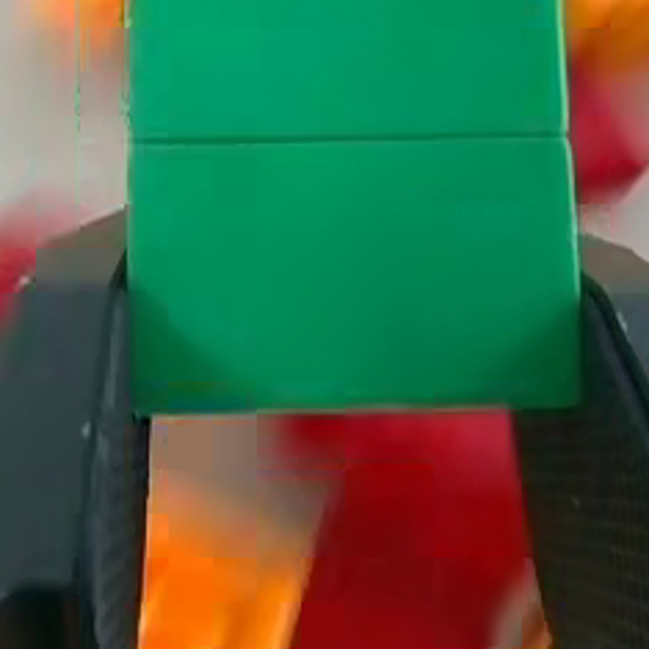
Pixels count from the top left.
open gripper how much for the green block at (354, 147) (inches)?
0.8 inches

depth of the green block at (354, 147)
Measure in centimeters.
8.1 centimeters

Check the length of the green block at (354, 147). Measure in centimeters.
3.2 centimeters

